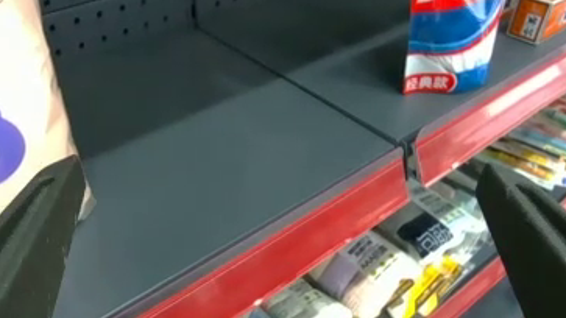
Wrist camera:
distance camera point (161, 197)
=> approximately 36.7 cm
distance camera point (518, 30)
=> approximately 58.1 cm
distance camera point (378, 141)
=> approximately 42.8 cm
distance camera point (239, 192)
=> approximately 37.1 cm
